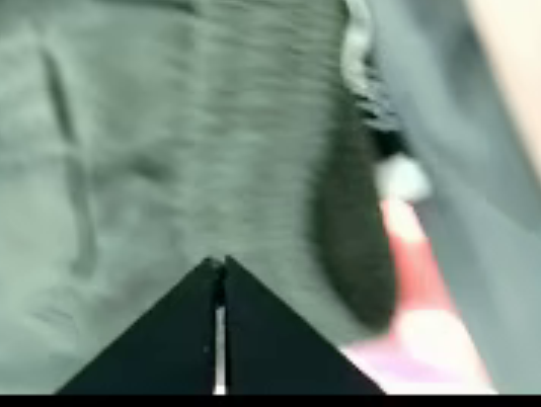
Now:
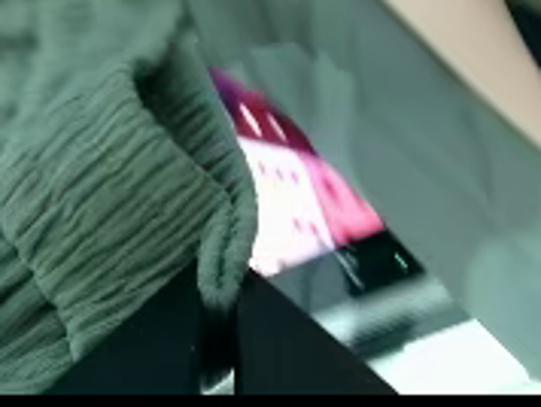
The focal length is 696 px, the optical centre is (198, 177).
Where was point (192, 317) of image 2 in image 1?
on the gripper
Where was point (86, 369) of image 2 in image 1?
on the gripper
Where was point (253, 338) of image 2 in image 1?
on the gripper
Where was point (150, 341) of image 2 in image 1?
on the gripper
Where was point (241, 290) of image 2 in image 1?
on the gripper
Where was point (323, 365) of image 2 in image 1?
on the gripper
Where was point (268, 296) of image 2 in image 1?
on the gripper
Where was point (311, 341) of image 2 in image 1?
on the gripper
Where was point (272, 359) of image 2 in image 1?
on the gripper
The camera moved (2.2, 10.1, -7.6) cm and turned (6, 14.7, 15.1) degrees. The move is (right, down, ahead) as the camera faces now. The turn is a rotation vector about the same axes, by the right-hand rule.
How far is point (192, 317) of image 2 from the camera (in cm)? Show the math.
Same point in image 1: it moves with the camera, so can't triangulate
Estimated depth ≈ 12.8 cm
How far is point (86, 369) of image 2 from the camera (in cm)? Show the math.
Same point in image 1: it moves with the camera, so can't triangulate
Estimated depth ≈ 10.8 cm
